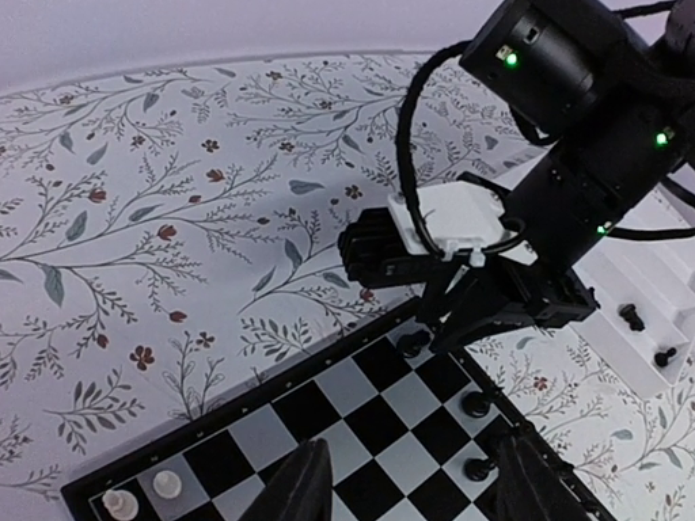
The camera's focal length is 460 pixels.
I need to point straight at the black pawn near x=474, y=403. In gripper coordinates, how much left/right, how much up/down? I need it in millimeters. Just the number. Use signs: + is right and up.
[41, -154]
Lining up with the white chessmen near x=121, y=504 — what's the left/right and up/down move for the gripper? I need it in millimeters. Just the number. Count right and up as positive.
[-148, -114]
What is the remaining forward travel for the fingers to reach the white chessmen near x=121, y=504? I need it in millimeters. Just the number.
33
